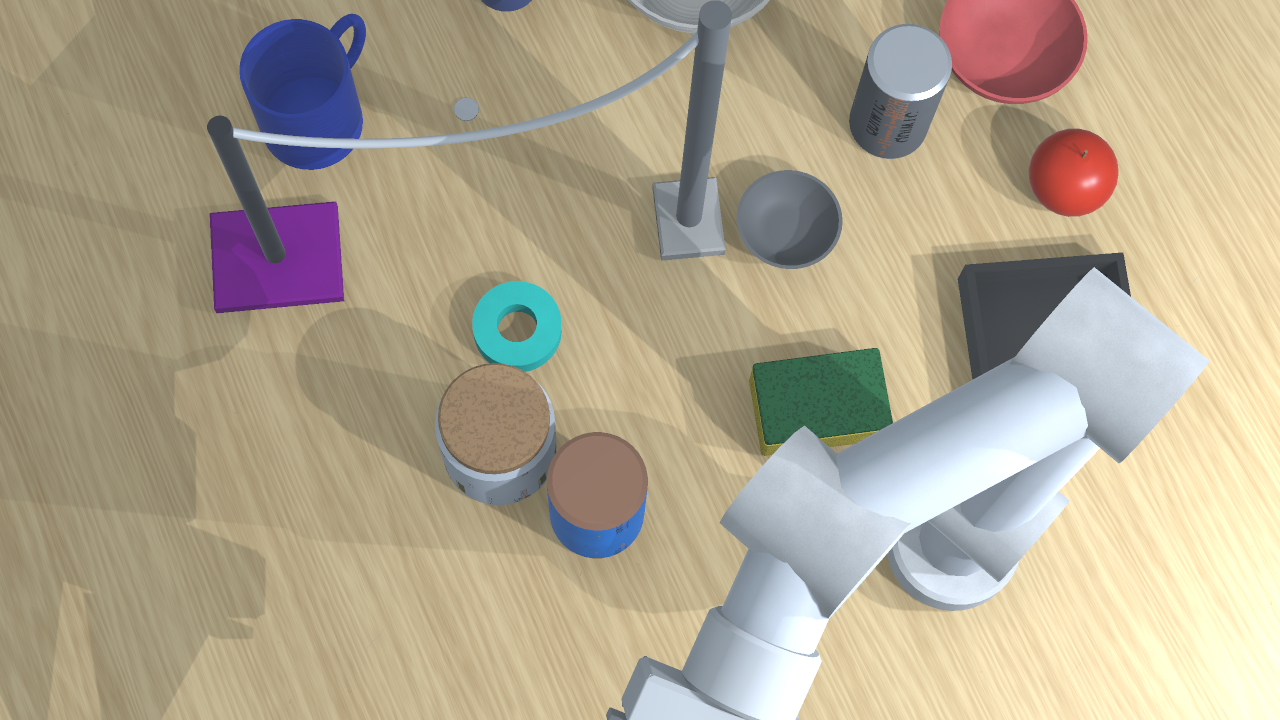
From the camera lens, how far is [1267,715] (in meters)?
1.494

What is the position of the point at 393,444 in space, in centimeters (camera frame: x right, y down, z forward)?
(-19.5, 6.7, 154.0)

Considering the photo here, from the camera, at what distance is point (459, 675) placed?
1.488m

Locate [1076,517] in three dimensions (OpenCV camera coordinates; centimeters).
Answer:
(34.4, 12.4, 153.6)

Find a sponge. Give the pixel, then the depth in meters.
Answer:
(820, 398), 1.518 meters

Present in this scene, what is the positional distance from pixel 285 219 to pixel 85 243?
165 mm

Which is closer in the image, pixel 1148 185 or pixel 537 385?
pixel 537 385

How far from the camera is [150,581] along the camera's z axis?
59.19 inches

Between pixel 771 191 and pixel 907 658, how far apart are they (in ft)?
1.289

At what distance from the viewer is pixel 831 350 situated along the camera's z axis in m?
1.573

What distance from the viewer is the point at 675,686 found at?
1.114 m

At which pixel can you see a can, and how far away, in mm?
(597, 494), 1420 mm

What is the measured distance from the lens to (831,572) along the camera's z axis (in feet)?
3.574

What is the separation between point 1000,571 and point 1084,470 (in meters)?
0.229

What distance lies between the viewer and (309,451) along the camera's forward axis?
1.537m

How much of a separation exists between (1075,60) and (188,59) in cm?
74.1

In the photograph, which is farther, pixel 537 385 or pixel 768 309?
pixel 768 309

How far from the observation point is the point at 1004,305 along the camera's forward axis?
1584mm

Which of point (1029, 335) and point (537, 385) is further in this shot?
point (1029, 335)
